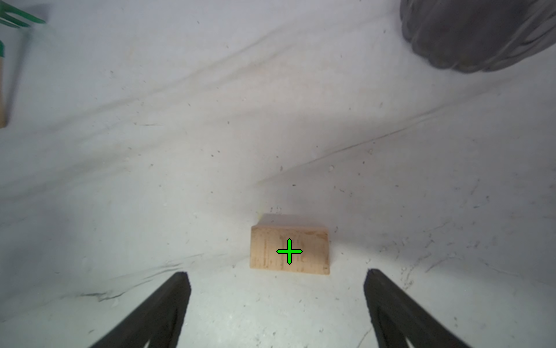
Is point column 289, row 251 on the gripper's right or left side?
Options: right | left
right
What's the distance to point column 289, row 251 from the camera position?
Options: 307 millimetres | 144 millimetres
144 millimetres
